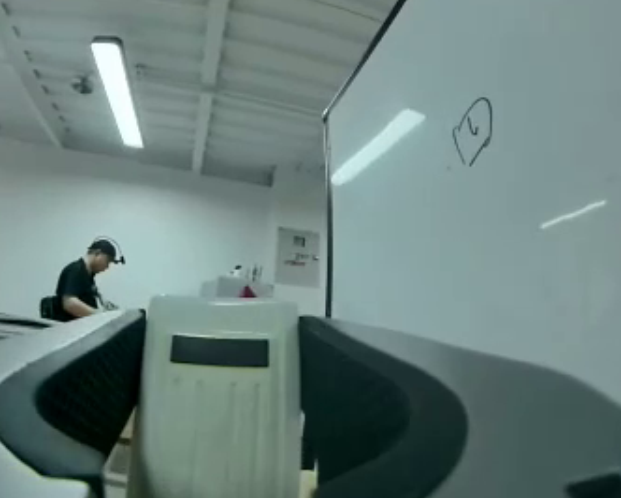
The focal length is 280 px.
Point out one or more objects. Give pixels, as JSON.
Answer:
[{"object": "eraser", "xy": [216, 470]}]

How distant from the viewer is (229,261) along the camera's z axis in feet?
9.430

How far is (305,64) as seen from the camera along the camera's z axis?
68.79 inches

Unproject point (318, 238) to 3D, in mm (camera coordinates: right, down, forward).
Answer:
(91, -106, 3073)

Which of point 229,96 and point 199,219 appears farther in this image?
point 199,219

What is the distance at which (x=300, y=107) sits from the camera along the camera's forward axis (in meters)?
2.200

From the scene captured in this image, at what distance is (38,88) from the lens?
4.869ft

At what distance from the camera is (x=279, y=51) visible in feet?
5.303

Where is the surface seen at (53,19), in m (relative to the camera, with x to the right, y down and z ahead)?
(-1.695, -1.521, 0.975)

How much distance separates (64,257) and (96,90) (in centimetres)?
171.3

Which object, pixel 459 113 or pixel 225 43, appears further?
pixel 225 43

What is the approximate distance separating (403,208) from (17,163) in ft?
12.383

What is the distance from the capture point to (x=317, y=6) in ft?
4.279

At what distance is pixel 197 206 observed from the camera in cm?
283.5

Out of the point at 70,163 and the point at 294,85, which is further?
the point at 70,163

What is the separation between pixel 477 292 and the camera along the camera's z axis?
0.268 metres

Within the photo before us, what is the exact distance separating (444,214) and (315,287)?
2.669 meters

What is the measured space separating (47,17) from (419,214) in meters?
2.454
